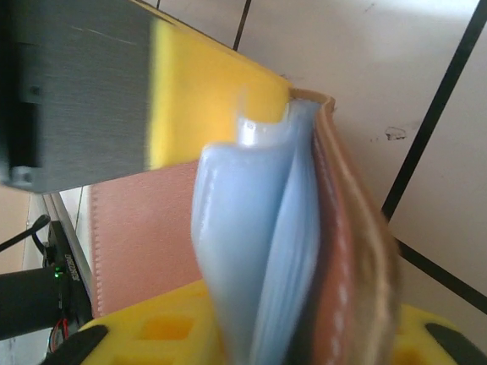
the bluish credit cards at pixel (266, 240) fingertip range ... 32 mm
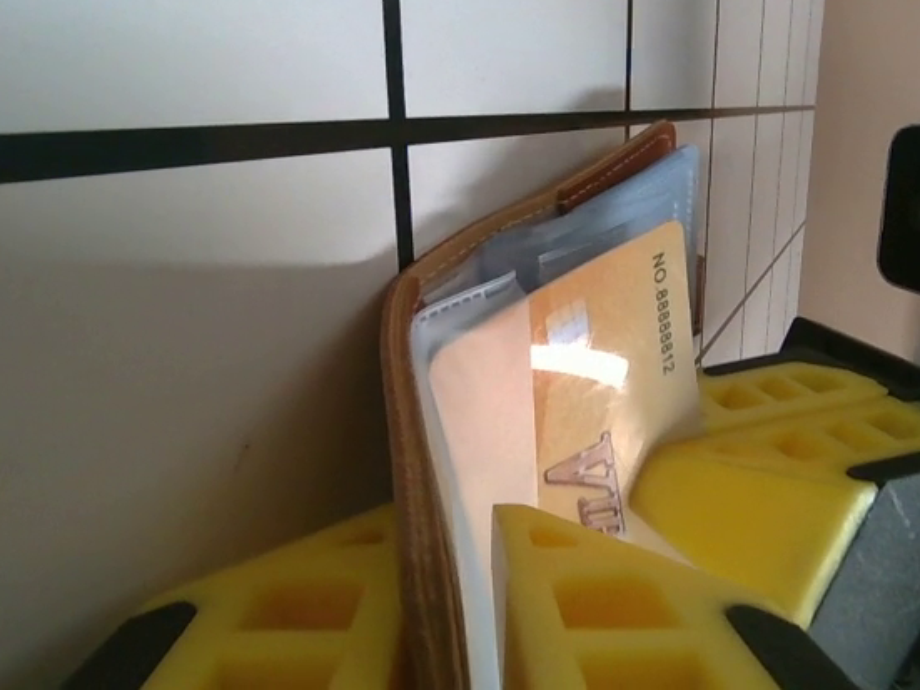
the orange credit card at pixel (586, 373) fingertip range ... 36 mm
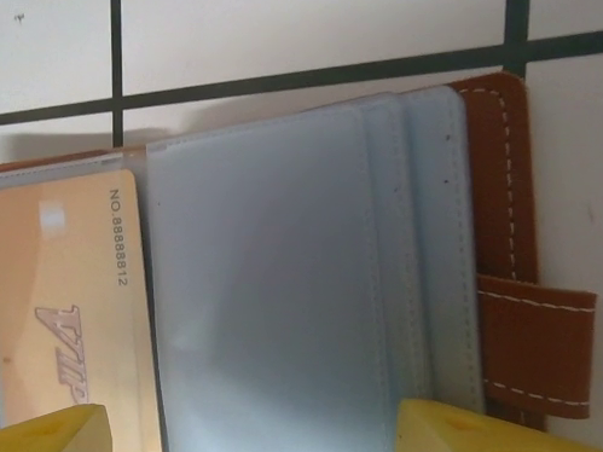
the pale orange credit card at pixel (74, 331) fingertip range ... 61 mm
